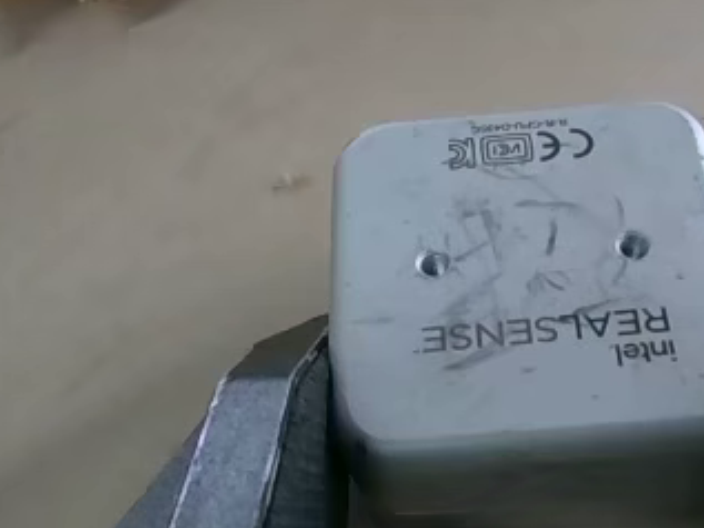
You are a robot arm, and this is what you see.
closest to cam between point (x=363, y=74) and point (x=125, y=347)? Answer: point (x=125, y=347)
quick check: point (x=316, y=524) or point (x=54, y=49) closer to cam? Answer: point (x=316, y=524)
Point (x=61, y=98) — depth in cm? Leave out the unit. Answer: 14.8
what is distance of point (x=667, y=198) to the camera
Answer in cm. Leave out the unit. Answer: 9.1
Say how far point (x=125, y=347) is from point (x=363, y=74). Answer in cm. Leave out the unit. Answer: 5.6
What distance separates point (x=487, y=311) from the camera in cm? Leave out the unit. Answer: 8.6
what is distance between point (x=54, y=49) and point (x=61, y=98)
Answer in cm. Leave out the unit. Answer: 1.1
